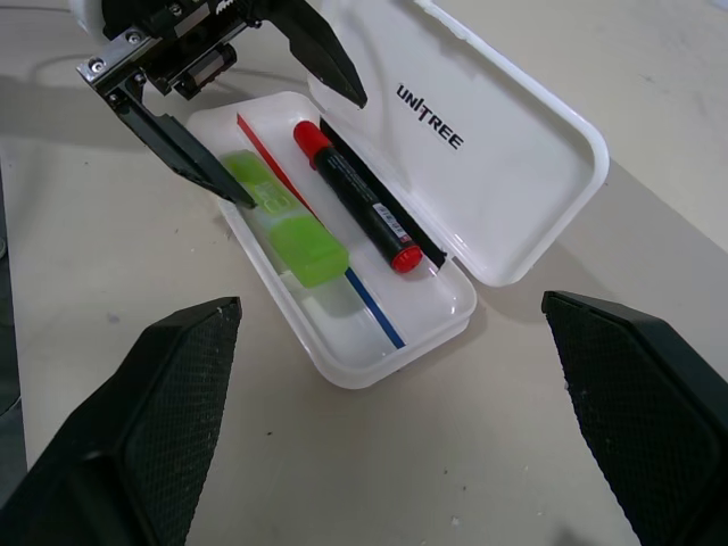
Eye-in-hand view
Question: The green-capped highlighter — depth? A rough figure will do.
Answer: 8 inches

